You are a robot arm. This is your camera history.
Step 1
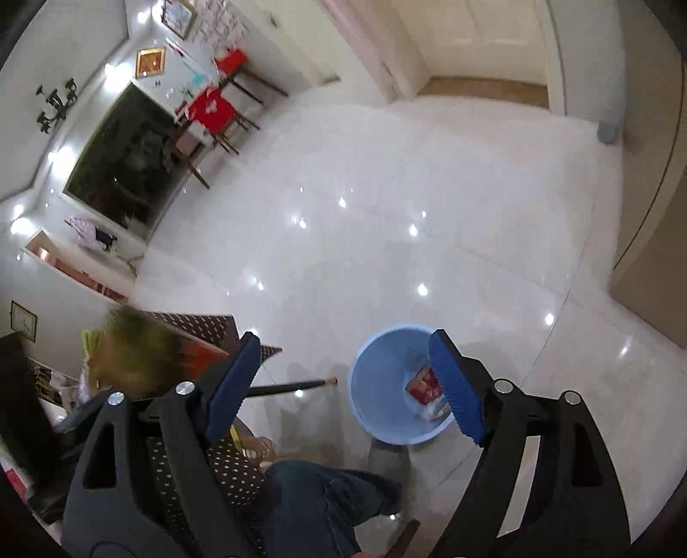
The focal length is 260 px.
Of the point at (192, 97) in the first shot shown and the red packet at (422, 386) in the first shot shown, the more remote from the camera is the point at (192, 97) in the first shot shown.
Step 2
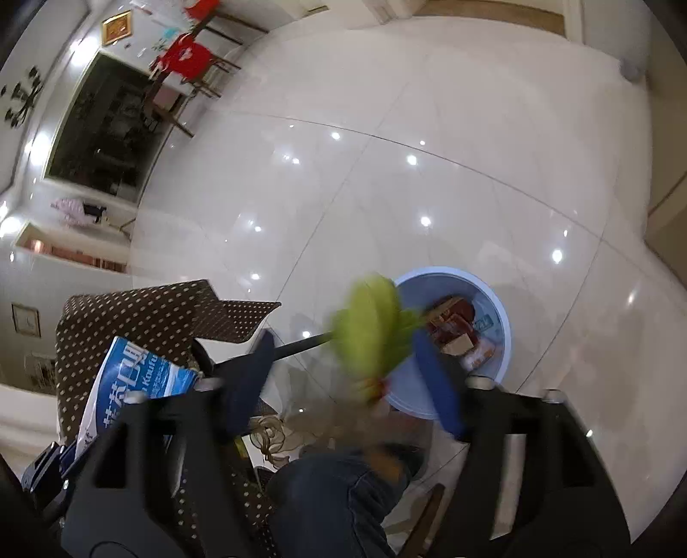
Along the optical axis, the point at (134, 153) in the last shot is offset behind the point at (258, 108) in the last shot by 7.0 feet.
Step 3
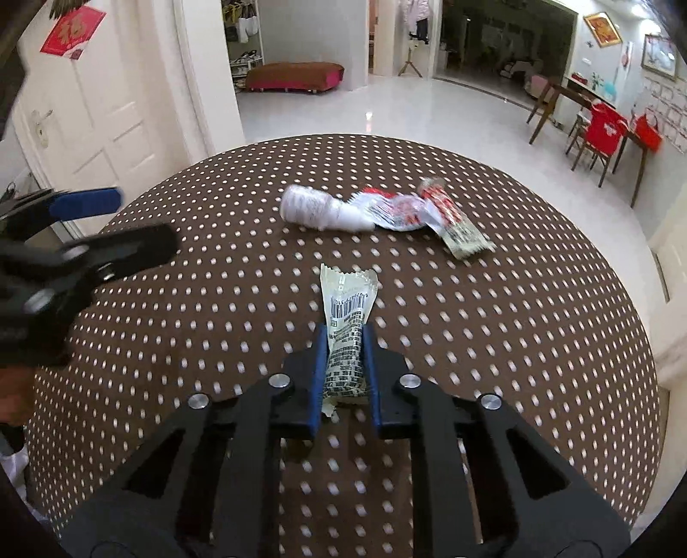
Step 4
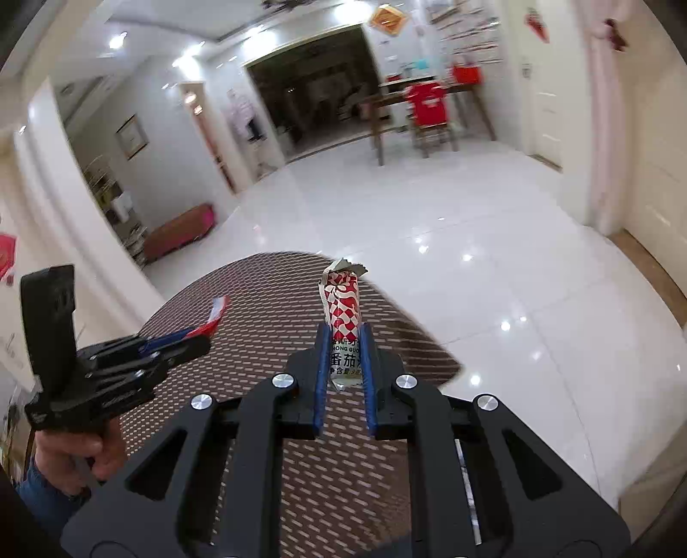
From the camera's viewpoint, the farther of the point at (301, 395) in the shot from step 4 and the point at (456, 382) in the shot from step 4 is the point at (456, 382) in the shot from step 4.
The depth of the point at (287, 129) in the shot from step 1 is 6.9 feet.
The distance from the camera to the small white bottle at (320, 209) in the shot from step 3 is 0.5 feet.
